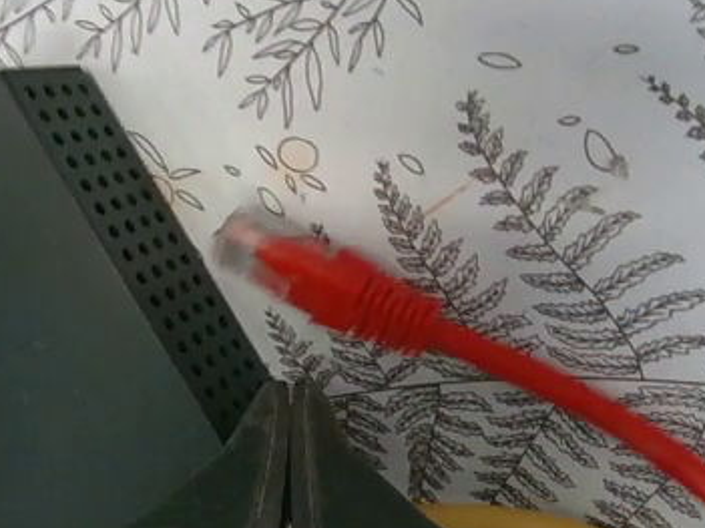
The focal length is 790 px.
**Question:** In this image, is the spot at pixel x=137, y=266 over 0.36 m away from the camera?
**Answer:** no

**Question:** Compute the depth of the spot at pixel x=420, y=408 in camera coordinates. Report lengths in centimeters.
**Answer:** Close to 15.3 cm.

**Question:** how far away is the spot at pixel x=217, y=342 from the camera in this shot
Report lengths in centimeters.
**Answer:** Maybe 15.3 cm.

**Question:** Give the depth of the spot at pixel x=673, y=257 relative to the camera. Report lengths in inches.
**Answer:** 5.2 in or so.

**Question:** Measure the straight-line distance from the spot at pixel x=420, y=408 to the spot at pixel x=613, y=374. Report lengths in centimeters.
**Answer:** Roughly 3.6 cm in a straight line.

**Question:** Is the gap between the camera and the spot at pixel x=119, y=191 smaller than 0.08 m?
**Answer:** no

